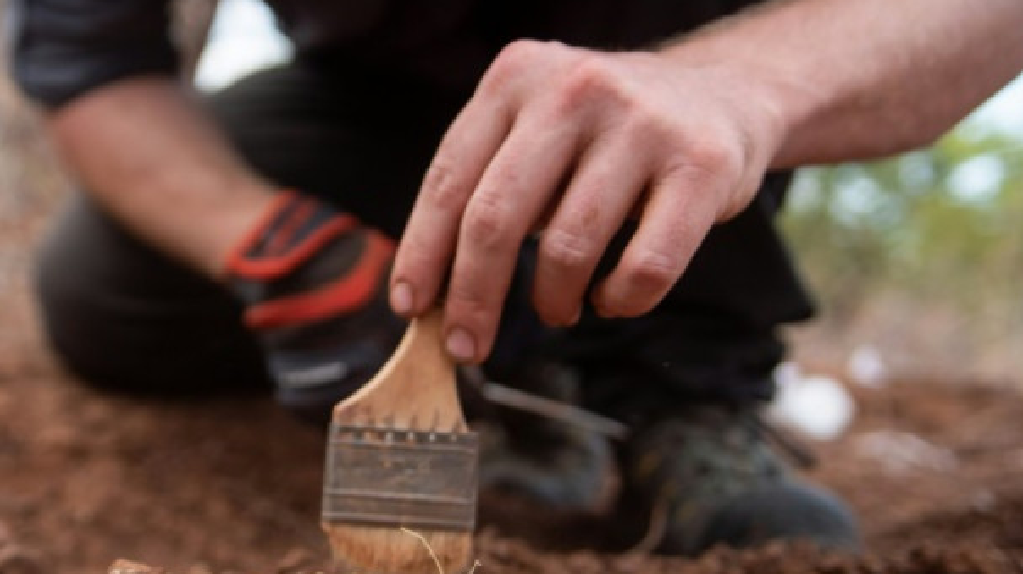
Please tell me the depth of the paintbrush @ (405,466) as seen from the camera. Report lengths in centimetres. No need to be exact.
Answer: Maybe 56 centimetres.
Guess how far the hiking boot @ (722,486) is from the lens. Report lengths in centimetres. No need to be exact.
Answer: Its depth is about 78 centimetres.
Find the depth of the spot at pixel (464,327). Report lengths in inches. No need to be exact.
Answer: It's roughly 22 inches from the lens.
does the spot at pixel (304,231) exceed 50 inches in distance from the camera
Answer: No
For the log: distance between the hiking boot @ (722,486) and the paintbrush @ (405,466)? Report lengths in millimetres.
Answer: About 286 millimetres apart.
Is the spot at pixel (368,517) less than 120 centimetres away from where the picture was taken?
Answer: Yes
